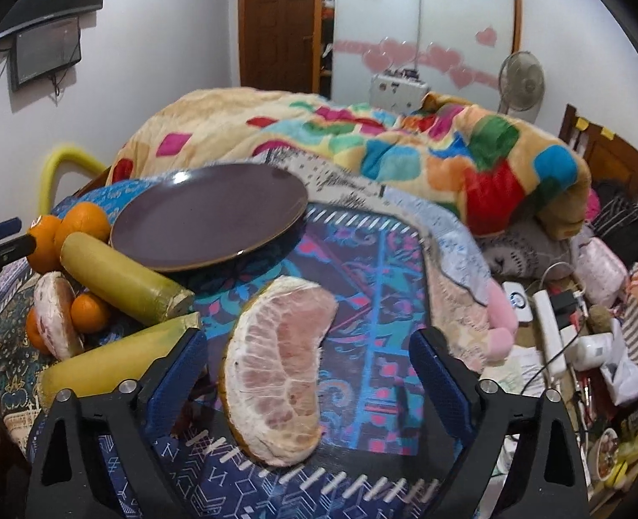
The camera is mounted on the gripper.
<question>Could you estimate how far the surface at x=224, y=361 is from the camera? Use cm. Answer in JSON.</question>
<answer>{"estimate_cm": 11.4}</answer>
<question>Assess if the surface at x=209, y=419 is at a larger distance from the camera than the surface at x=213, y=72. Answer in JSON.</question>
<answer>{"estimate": false}</answer>
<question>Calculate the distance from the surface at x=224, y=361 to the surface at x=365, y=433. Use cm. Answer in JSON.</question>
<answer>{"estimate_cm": 7.8}</answer>
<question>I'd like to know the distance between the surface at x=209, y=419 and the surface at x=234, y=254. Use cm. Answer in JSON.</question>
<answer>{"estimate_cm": 10.4}</answer>
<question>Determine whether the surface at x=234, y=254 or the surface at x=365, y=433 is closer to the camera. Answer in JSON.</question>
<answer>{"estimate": "surface at x=365, y=433"}</answer>
